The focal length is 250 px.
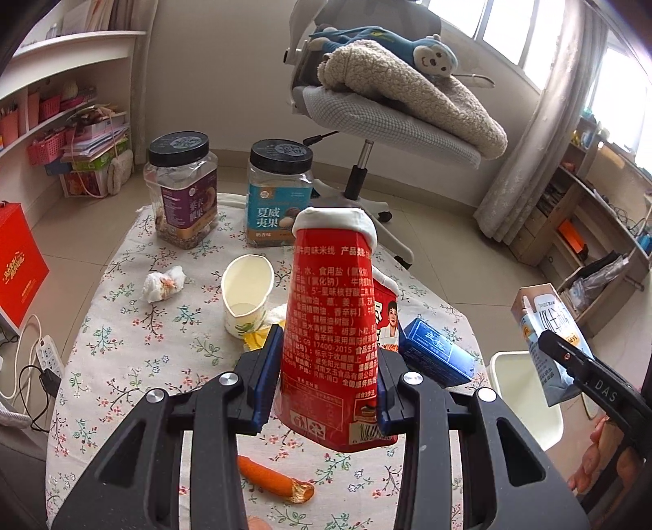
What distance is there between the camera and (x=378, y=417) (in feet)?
0.232

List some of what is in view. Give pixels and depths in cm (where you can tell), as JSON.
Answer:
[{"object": "empty paper cup", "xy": [245, 298], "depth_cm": 24.6}, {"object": "floral tablecloth", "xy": [122, 347], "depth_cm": 22.7}, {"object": "crumpled tissue", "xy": [163, 283], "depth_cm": 28.0}, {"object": "squashed red instant-noodle cup", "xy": [330, 326], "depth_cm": 8.3}, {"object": "blue box", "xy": [436, 355], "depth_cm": 27.0}, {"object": "yellow wrapper", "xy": [258, 341]}]

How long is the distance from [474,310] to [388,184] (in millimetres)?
809

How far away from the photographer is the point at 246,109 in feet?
3.146

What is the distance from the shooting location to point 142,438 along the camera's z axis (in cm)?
4.7

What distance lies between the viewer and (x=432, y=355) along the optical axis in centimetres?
27.0

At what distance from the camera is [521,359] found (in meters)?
0.378

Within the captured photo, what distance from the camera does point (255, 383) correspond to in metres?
0.076

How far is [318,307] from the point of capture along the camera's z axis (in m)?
0.086

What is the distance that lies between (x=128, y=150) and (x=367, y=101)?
1.105 m

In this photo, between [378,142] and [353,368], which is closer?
[353,368]

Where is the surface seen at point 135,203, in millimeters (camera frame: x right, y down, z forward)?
(-765, -274, 803)

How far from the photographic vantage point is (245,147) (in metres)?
1.102

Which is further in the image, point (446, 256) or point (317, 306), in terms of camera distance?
point (446, 256)

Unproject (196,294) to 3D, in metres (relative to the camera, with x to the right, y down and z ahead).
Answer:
(-0.171, 0.033, 0.315)

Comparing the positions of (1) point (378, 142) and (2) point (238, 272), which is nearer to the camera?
(2) point (238, 272)

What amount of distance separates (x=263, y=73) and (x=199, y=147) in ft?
2.991

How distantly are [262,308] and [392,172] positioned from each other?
1251 millimetres
